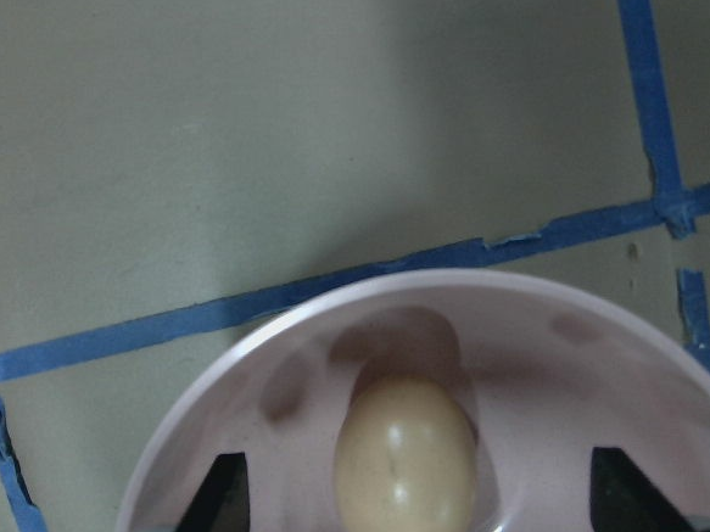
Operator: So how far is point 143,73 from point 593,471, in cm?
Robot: roughly 17 centimeters
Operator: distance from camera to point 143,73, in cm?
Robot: roughly 18 centimeters
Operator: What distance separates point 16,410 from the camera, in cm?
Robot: roughly 19 centimeters
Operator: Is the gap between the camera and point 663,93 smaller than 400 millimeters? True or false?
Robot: true
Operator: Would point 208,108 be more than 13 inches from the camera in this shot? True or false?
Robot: false
